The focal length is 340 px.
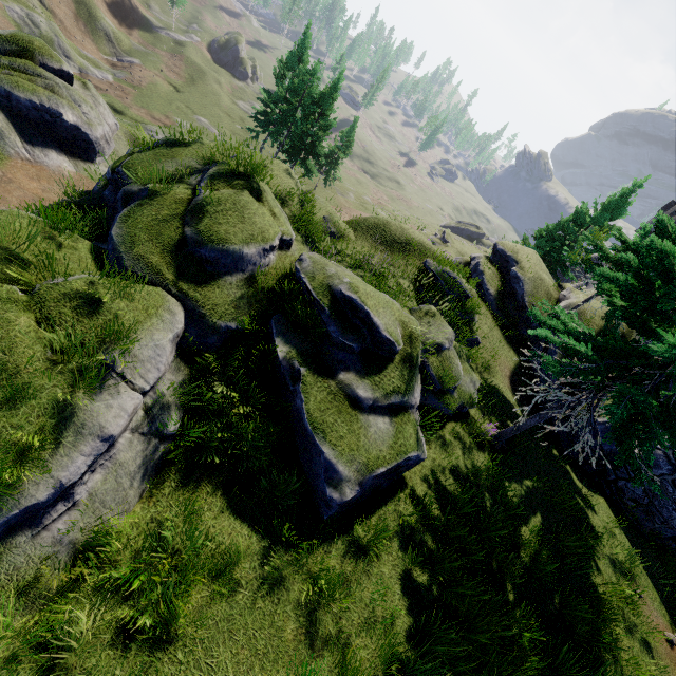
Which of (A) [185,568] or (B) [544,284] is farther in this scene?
(B) [544,284]

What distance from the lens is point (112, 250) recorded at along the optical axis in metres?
7.09

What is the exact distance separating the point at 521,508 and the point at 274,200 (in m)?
11.4

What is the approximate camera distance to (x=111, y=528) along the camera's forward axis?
16.3 ft

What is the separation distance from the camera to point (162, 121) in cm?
4619

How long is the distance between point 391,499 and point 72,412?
6.75 metres

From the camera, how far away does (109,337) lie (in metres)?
5.46

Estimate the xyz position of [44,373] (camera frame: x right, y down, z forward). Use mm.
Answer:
(-3831, 463, 4418)

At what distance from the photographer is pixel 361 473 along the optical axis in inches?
277

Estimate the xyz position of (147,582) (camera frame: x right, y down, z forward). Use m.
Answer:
(-2.90, 3.72, 5.15)

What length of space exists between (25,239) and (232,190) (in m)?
4.66

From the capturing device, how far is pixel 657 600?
10.0m

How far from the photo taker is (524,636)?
710 centimetres

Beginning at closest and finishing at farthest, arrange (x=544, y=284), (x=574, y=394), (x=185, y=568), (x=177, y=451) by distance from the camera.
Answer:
(x=185, y=568), (x=177, y=451), (x=574, y=394), (x=544, y=284)

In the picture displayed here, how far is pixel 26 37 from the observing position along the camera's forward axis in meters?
15.0

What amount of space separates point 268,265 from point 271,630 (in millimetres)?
7684

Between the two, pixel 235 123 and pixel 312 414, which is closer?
pixel 312 414

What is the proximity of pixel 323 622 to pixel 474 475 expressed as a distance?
231 inches

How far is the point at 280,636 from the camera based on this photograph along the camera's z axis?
5.42m

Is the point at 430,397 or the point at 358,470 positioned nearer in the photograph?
the point at 358,470

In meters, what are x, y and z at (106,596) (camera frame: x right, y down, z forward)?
(-3.24, 3.61, 4.73)

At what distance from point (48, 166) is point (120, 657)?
19.4 metres

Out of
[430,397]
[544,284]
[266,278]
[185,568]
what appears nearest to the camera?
[185,568]
